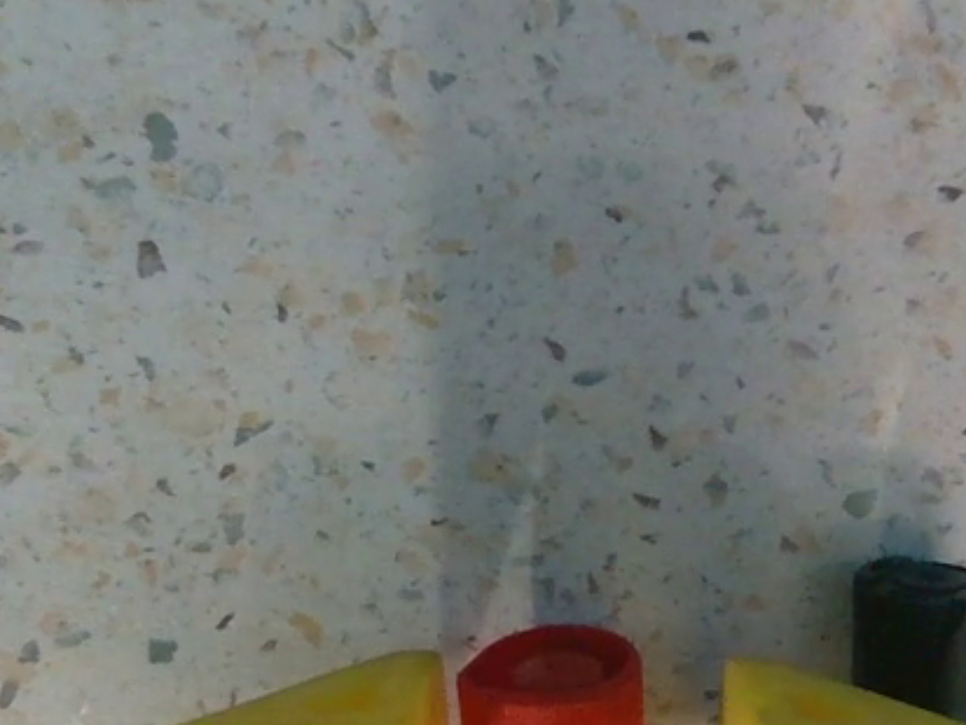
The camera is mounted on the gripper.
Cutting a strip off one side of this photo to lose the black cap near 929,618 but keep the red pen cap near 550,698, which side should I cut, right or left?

right

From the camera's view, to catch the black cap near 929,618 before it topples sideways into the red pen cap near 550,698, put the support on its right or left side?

left

